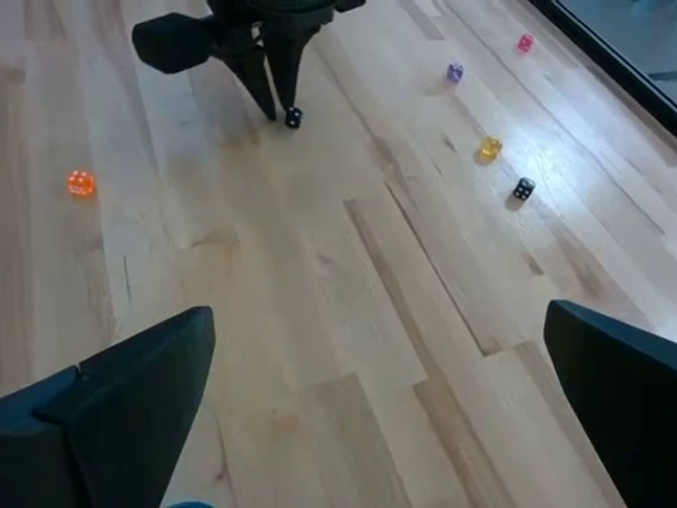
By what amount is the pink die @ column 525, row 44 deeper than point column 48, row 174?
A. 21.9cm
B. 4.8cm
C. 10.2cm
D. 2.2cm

A

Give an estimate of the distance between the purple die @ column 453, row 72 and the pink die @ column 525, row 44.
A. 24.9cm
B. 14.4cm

B

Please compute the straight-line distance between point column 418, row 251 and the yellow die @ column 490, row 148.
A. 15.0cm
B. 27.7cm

A

